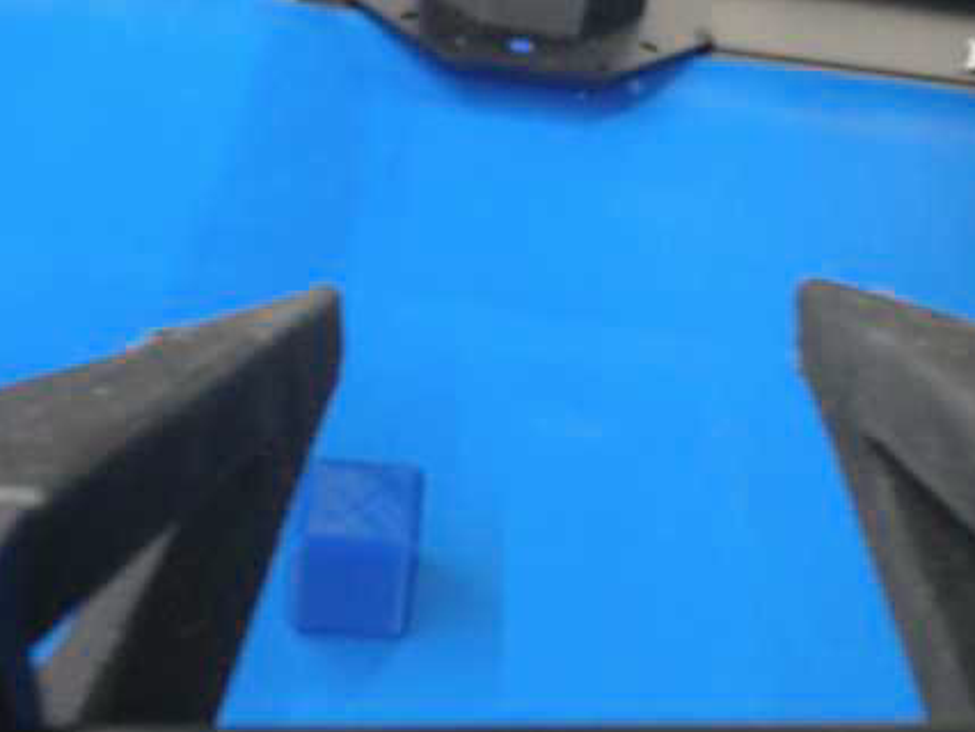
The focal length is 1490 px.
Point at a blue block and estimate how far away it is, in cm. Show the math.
Pixel: (355, 547)
Edges: (348, 636), (366, 463)
Apparent span = √((366 − 348)² + (636 − 463)²) = 174 px
Actual span ≈ 5.5 cm
Depth = focal length × actual span ÷ apparent span = 1490 × 5.5 ÷ 174 = 47.1 cm
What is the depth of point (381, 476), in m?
0.479
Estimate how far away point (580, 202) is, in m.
0.686
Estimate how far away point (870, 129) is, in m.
0.770
